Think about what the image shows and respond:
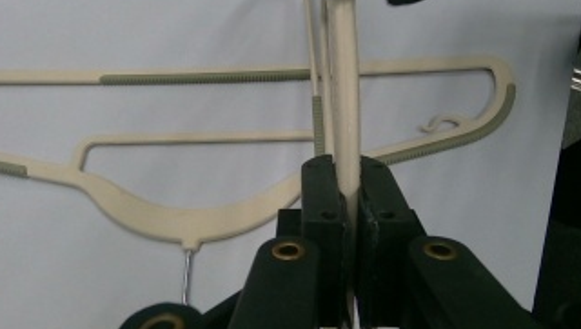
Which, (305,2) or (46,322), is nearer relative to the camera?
(46,322)

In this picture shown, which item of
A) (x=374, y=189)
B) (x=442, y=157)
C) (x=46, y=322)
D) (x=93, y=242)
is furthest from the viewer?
(x=442, y=157)

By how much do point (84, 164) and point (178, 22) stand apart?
0.441ft

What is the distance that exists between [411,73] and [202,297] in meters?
0.20

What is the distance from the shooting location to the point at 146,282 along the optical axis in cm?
20.1

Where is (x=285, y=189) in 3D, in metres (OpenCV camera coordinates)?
(-0.002, 0.014, 0.224)

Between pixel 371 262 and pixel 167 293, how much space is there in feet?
0.49

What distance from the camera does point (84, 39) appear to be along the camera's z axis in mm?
299

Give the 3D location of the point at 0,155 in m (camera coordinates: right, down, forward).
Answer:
(-0.174, -0.005, 0.240)

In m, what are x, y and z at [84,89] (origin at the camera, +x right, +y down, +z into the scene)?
(-0.141, -0.051, 0.272)

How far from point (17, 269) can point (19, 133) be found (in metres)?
0.09

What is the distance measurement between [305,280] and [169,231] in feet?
0.54

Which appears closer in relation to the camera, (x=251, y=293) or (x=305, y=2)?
(x=251, y=293)

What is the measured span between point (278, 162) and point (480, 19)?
204 millimetres

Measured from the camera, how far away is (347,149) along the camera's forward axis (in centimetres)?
9.4

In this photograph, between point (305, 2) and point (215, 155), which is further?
point (305, 2)

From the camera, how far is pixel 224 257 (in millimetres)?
208

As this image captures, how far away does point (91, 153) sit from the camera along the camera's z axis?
9.60 inches

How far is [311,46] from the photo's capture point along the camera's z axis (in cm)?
28.7

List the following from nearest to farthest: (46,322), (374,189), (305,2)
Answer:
1. (374,189)
2. (46,322)
3. (305,2)

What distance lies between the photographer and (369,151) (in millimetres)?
241

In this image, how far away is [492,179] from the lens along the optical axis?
0.23m

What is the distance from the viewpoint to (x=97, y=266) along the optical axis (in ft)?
0.68
